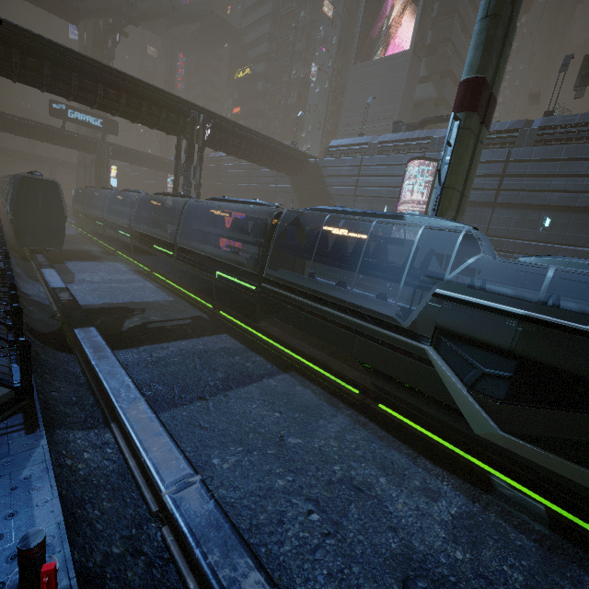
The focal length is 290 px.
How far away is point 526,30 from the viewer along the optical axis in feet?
201

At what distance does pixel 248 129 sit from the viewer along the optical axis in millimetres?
26234

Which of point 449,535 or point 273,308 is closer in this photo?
point 449,535

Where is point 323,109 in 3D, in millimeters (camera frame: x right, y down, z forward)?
(4617, -29536, 46906)

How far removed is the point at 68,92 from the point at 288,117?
1699 inches

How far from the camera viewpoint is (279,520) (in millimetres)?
5547

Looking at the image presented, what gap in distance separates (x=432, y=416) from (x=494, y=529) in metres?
2.46

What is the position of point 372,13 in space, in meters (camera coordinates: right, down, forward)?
(11.09, -40.10, 42.00)

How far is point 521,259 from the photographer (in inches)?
272

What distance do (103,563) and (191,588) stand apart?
1264 mm

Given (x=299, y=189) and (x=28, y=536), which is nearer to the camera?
(x=28, y=536)

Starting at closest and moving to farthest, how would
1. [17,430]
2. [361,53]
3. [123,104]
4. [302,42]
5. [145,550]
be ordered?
[145,550], [17,430], [123,104], [361,53], [302,42]

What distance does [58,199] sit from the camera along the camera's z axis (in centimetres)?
2045

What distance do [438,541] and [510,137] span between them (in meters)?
25.0

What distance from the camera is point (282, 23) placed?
169ft

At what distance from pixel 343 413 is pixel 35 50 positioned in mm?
24854

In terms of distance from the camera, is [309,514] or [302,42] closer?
[309,514]

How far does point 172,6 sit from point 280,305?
63.7 meters

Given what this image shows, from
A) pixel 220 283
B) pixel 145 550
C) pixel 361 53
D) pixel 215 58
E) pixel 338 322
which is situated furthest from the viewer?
pixel 215 58

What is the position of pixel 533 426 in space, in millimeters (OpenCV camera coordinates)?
(4916, 2719, 6062)

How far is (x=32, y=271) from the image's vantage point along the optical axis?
18578 millimetres

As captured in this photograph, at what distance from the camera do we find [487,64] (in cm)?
989

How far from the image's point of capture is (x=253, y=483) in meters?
6.23
